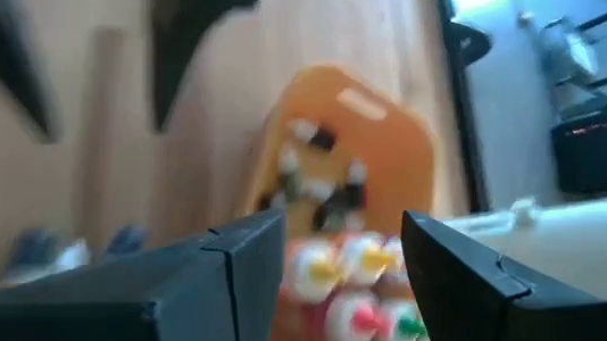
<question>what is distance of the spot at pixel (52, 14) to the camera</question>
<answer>0.248 m</answer>
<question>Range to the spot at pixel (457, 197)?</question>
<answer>0.441 m</answer>
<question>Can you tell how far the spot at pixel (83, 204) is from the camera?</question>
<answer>0.235 m</answer>
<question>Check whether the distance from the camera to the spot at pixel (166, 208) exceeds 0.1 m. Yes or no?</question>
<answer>Yes</answer>
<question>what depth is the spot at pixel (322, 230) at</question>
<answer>0.318 m</answer>
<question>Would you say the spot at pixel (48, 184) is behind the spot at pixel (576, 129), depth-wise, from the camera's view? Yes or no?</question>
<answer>No</answer>
